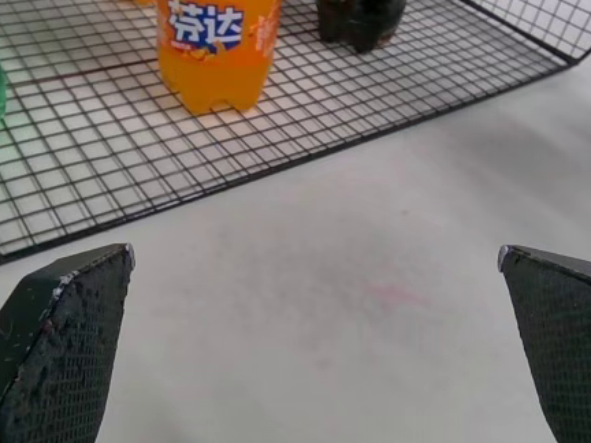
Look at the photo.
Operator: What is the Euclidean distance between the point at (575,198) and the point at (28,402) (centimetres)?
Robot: 28.7cm
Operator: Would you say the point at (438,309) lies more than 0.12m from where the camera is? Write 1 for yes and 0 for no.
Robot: 1
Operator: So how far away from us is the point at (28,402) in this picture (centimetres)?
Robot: 6.1cm
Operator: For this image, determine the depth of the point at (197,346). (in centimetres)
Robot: 18.1cm
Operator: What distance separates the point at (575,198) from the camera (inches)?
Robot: 11.2in
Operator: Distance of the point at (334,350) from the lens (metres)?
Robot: 0.190m
